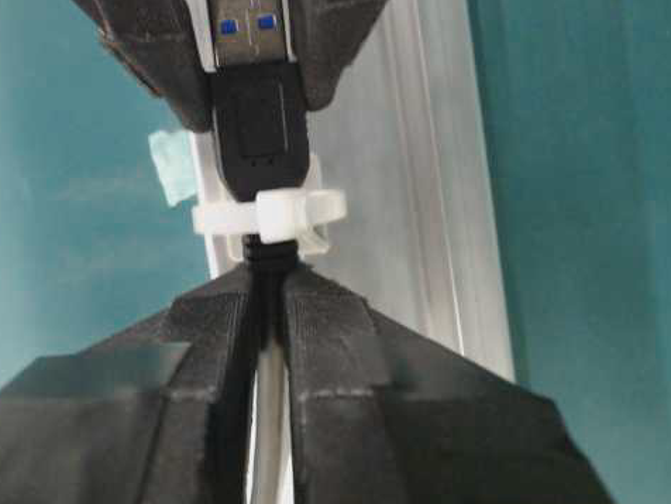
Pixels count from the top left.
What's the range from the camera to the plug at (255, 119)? Roughly 15.2 centimetres from the viewpoint.
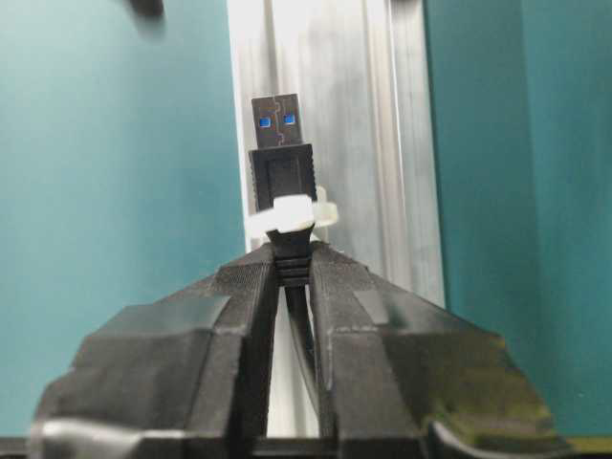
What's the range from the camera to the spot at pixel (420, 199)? Roughly 19.8 centimetres from the viewpoint.
